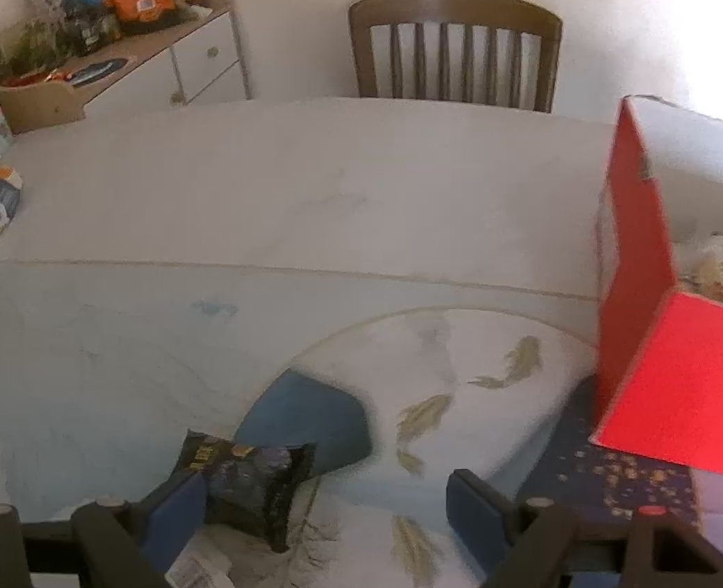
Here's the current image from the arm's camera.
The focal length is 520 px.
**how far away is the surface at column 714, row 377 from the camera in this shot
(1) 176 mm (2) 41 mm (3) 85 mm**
1

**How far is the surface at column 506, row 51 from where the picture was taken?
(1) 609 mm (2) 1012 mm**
2

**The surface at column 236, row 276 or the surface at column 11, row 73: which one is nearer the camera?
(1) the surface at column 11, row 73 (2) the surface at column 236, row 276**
2

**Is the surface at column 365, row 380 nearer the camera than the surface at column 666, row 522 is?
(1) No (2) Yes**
1

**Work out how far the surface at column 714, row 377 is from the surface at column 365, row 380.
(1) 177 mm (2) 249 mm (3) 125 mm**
1

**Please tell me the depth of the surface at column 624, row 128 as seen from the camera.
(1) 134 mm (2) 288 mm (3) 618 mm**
2

